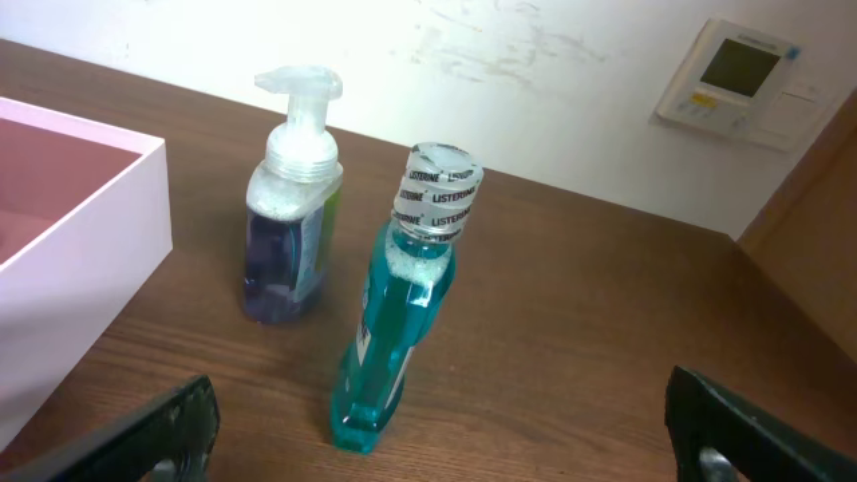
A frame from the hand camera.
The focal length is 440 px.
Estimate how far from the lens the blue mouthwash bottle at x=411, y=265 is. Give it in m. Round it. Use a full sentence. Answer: In camera coordinates, the blue mouthwash bottle at x=411, y=265 has a depth of 0.18 m.
